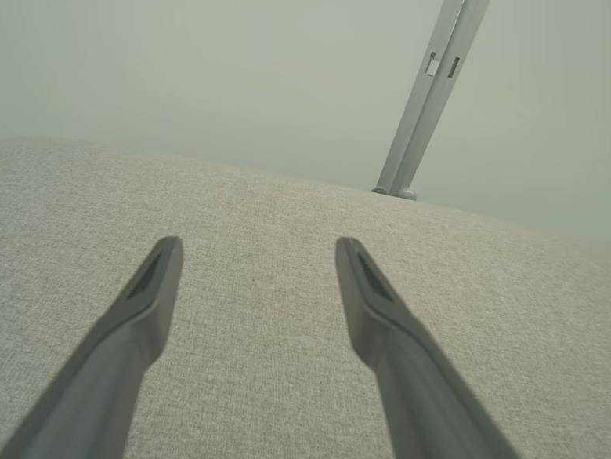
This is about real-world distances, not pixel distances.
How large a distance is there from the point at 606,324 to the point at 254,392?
0.30 metres

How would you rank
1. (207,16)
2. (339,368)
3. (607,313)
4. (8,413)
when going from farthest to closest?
(207,16), (607,313), (339,368), (8,413)

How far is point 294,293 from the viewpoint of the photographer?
27.4 centimetres

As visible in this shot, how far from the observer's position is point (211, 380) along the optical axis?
204mm

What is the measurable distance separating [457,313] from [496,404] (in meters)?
0.07

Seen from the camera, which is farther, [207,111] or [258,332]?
[207,111]

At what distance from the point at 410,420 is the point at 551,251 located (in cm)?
44.5

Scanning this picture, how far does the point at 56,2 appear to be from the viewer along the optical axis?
23.29 inches

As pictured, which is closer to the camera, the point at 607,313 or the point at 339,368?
the point at 339,368

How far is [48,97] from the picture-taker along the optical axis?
673 mm

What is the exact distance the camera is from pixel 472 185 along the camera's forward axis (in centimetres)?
84.3

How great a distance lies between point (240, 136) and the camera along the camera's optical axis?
2.441 feet

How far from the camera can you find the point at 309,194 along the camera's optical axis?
1.372ft

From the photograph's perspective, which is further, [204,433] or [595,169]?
[595,169]

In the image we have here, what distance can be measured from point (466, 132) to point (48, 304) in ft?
2.52

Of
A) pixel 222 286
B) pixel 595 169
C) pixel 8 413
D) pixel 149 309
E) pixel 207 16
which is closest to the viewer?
pixel 149 309

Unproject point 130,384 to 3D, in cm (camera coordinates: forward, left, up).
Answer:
(6.7, 3.2, -2.9)

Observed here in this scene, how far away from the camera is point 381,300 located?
8.6 centimetres

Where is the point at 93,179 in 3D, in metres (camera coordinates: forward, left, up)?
(0.345, 0.205, 0.049)

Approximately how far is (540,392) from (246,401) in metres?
0.19

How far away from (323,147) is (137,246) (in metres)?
0.55

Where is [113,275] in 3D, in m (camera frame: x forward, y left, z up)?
(0.245, 0.131, -0.031)

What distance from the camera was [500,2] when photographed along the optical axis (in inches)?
26.19
